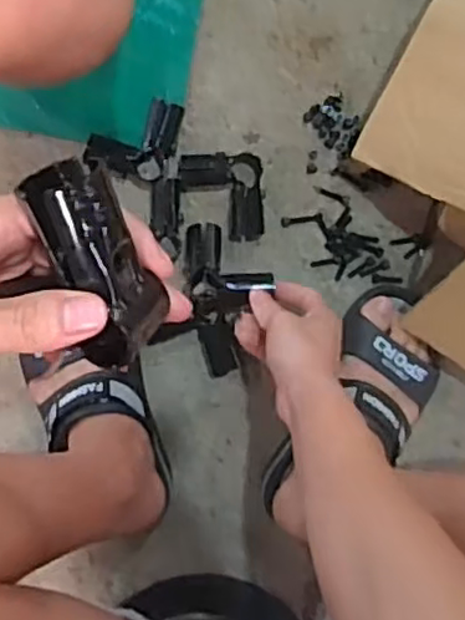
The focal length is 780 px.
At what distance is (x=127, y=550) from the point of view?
809mm

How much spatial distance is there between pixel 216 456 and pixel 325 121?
0.350m

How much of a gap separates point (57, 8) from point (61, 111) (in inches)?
15.48

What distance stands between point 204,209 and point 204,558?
343 mm

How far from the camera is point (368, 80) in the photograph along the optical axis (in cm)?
75.8

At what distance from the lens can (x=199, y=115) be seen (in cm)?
76.2

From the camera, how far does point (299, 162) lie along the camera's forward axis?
0.769 m

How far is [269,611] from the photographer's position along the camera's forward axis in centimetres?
80.9

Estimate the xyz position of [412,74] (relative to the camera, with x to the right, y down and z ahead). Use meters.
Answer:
(0.161, -0.212, 0.673)

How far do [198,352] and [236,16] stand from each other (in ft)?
1.113

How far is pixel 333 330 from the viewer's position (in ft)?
2.199

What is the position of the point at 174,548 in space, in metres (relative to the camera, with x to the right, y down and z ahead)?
(-0.057, 0.230, 0.814)

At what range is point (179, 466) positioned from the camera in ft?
2.636

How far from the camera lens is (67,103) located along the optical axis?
0.760m

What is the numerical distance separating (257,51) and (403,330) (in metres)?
0.312

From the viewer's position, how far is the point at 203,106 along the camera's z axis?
0.760 m

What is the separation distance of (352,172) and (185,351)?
24.3cm

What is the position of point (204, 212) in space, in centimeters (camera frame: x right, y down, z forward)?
(-2.8, -9.9, 76.5)
